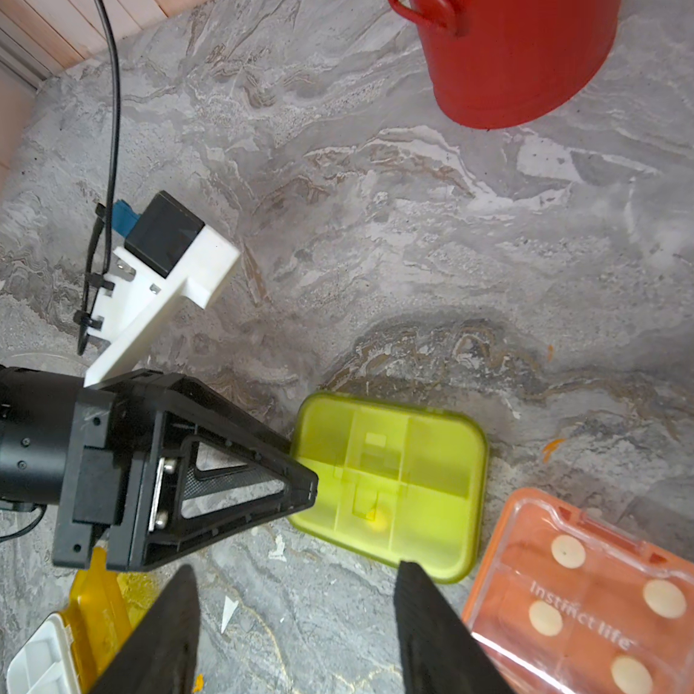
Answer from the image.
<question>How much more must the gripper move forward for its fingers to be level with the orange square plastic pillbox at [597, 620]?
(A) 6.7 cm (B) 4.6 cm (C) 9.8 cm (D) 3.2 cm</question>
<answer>(D) 3.2 cm</answer>
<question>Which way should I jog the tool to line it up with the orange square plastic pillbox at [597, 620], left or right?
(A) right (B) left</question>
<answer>(A) right</answer>
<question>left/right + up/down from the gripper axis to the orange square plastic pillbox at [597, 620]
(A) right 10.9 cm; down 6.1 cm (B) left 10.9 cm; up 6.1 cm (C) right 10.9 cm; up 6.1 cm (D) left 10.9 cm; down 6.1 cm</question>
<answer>(A) right 10.9 cm; down 6.1 cm</answer>
